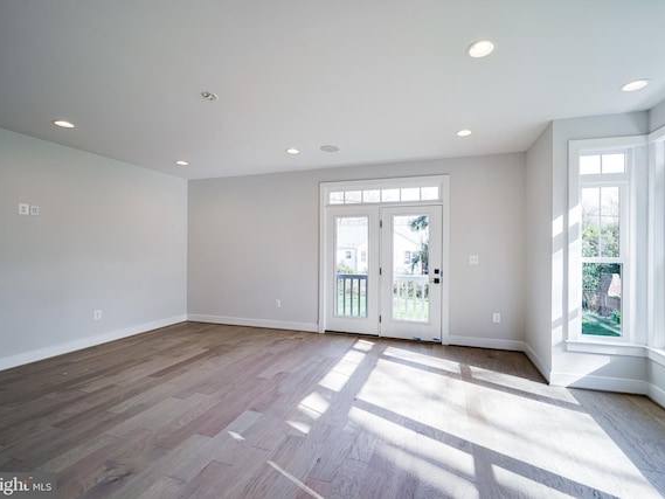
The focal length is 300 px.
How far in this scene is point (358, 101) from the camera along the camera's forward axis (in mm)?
2546

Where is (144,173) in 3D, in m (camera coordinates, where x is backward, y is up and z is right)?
(-4.91, 1.21, -2.98)

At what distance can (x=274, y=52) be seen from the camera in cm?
194

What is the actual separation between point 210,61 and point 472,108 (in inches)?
85.2

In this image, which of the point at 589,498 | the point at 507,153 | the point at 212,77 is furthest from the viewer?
the point at 507,153

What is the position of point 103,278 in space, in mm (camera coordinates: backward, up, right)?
(-4386, -416, -3218)

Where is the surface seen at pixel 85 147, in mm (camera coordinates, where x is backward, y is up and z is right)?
(-4001, 1306, -3150)

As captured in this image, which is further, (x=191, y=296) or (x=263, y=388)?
(x=191, y=296)

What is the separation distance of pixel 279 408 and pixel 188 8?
2.76m

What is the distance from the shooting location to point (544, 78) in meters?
2.12

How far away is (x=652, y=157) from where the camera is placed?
2.46 metres

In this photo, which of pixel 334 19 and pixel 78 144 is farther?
pixel 78 144

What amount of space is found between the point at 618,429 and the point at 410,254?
2728 millimetres

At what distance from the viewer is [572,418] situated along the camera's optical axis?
2219 mm

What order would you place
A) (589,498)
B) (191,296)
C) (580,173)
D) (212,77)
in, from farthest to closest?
(191,296)
(580,173)
(212,77)
(589,498)

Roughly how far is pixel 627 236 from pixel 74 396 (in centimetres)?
526

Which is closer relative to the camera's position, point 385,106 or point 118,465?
point 118,465

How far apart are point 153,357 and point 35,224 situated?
82.3 inches

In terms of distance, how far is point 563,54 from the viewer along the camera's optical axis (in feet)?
6.03

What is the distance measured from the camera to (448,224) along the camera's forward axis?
405cm

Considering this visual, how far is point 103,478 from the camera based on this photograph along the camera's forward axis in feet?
5.85

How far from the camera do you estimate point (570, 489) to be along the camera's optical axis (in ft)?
5.12

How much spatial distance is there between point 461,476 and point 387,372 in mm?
1478
